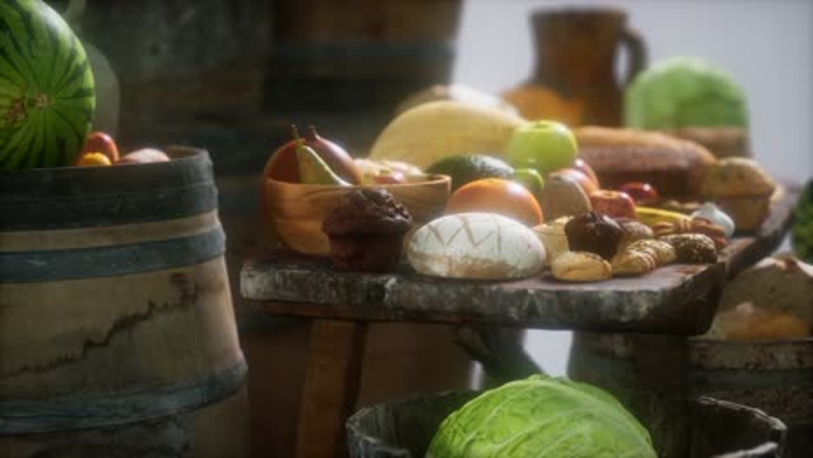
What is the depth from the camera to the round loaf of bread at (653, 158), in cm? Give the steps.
Edges: (573, 132), (715, 158)
Physical size across the line of sight ≈ 34.6 cm
Size in the image = √((715 - 573)² + (158 - 132)²) = 144 px
Focal length ≈ 1290 px
Depth = focal length · physical size / size in the image = 1290 · 34.6 / 144 = 310.0 cm
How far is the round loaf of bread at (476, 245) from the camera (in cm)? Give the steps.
Edges: (405, 245), (544, 245)
Physical size across the line of sight ≈ 22.1 cm
Size in the image = 544 - 405 = 139 px
Depth = focal length · physical size / size in the image = 1290 · 22.1 / 139 = 205.1 cm
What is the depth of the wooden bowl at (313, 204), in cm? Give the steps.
Edges: (265, 209), (445, 206)
Physical size across the line of sight ≈ 31.9 cm
Size in the image = √((445 - 265)² + (209 - 206)²) = 180 px
Depth = focal length · physical size / size in the image = 1290 · 31.9 / 180 = 228.6 cm
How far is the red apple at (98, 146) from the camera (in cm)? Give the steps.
Edges: (77, 159), (119, 158)
Physical size across the line of sight ≈ 8.4 cm
Size in the image = √((119 - 77)² + (159 - 158)²) = 42 px
Depth = focal length · physical size / size in the image = 1290 · 8.4 / 42 = 258.0 cm
